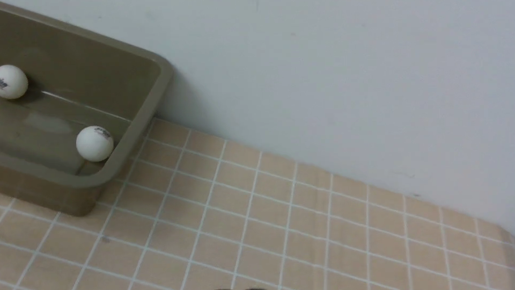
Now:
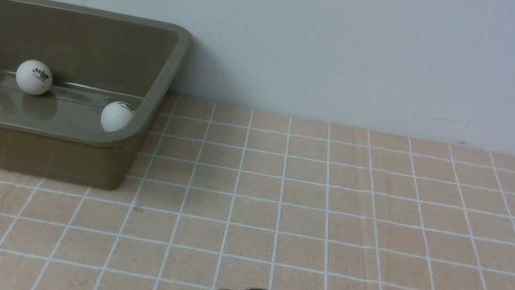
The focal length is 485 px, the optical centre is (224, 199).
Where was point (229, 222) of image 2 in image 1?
[192, 260]
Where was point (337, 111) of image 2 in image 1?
[305, 152]
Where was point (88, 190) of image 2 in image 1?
[57, 215]
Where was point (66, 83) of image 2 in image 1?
[42, 91]
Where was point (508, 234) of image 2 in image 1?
out of view
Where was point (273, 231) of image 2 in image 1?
[232, 273]
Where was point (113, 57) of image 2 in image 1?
[95, 75]
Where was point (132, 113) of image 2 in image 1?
[108, 142]
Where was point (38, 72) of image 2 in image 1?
[14, 80]
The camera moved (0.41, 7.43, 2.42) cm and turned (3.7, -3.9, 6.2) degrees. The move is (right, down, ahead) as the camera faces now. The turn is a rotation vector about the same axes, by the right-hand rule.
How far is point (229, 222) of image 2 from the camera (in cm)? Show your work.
In image 1: (192, 260)
Lens distortion: small
With the camera's turn undone = (192, 260) rotated by (-3.7, 3.9, -6.2) degrees = (233, 293)
Shift in y = 293 - 222 = 71 px
Pixels from centre = 293 - 199 = 94 px
Depth = (focal length * move down - pixels from centre * move ahead) / shift = (485 * 7.43 - 94 * 2.42) / 71 = (3603.55 - 227.48) / 71 = 3376.07 / 71 = 47.6 cm
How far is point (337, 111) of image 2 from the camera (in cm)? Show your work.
In image 1: (305, 152)
Lens distortion: small
With the camera's turn undone = (305, 152) rotated by (-3.7, 3.9, -6.2) degrees = (335, 173)
Shift in y = 173 - 111 = 62 px
Pixels from centre = 173 - 199 = -26 px
Depth = (focal length * move down - pixels from centre * move ahead) / shift = (485 * 7.43 - (-26) * 2.42) / 62 = (3603.55 - (-62.92)) / 62 = 3666.47 / 62 = 59.1 cm
